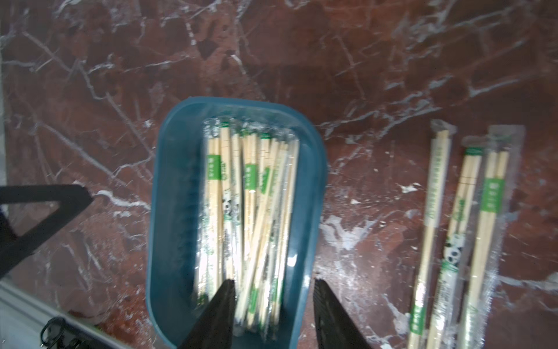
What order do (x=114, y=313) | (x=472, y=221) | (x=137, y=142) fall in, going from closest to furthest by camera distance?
(x=472, y=221) → (x=137, y=142) → (x=114, y=313)

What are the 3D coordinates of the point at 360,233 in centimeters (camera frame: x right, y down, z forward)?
(9.2, 5.7, 20.5)

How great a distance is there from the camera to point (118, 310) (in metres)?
0.326

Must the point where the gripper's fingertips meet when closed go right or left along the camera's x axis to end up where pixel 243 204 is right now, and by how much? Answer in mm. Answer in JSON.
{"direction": "left", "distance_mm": 36}

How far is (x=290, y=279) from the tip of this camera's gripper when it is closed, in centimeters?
14.0

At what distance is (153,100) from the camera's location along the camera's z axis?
0.890ft

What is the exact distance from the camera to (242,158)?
224mm

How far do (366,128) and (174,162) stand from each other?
20.2 centimetres

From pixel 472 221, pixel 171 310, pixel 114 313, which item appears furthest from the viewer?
pixel 114 313

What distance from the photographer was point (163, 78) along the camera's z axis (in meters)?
0.264

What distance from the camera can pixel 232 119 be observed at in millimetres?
213

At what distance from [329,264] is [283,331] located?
0.082 meters

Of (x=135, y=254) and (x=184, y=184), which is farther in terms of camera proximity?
(x=135, y=254)

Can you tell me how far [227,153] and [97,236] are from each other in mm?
290

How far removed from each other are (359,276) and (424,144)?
13.9cm

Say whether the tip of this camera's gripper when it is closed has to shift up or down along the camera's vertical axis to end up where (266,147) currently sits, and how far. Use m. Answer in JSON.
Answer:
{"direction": "up", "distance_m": 0.080}

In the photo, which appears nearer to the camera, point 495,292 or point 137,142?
point 495,292

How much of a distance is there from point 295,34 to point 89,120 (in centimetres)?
34.0

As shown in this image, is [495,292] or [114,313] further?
[114,313]

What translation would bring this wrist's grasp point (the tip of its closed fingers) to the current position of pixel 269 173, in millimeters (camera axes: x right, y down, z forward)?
(-4, -53, 110)

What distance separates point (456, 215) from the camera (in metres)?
0.175

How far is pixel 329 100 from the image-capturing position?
20.4 cm

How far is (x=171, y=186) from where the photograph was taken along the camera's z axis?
0.698ft

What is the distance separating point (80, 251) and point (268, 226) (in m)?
0.369

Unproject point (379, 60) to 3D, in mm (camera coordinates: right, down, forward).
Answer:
(102, -104, 188)

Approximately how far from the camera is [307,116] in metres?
0.212

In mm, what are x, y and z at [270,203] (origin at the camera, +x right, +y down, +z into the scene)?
(-3, 28, 209)
